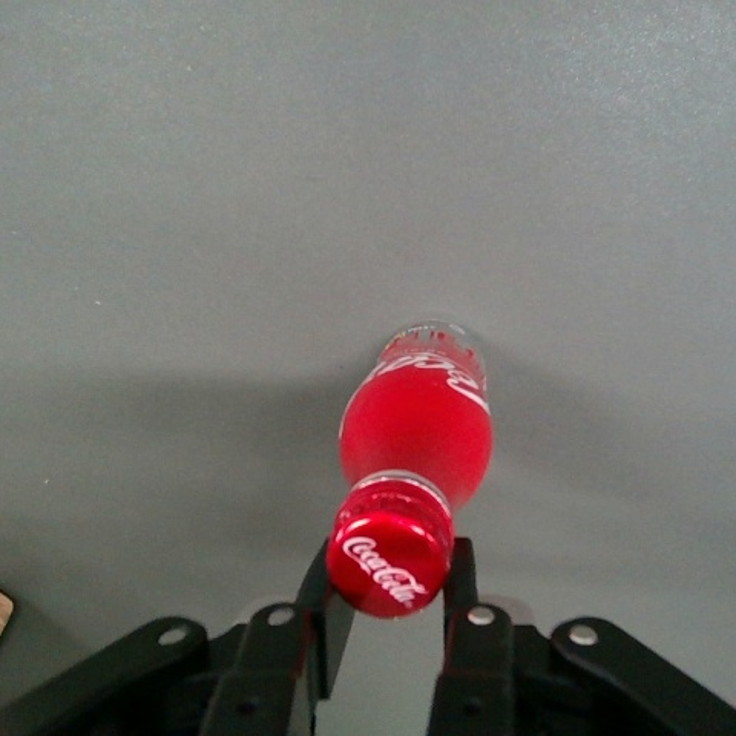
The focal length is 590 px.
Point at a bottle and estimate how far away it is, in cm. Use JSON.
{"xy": [416, 436], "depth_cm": 16.5}
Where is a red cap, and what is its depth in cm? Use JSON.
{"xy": [390, 552], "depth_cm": 12.5}
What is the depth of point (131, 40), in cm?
27.8
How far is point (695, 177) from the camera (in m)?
0.277
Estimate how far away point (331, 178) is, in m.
0.287
